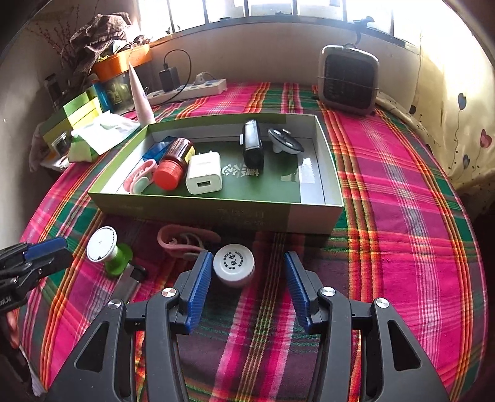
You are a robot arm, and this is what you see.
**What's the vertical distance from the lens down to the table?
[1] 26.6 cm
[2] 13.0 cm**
[2]

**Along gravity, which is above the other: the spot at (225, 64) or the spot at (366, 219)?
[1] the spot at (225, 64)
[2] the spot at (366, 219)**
[1]

